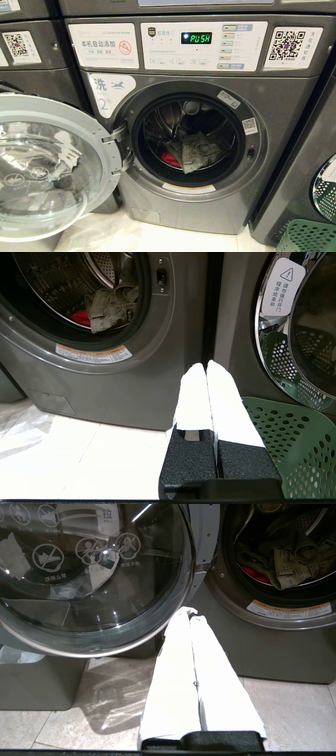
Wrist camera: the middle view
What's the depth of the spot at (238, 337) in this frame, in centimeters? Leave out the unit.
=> 47.7
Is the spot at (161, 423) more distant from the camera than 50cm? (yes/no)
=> Yes.
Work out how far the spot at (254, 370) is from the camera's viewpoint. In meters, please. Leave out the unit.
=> 0.516
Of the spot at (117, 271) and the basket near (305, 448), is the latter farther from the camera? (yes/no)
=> No.
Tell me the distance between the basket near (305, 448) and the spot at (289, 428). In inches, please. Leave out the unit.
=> 2.7
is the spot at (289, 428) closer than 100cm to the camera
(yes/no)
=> Yes.
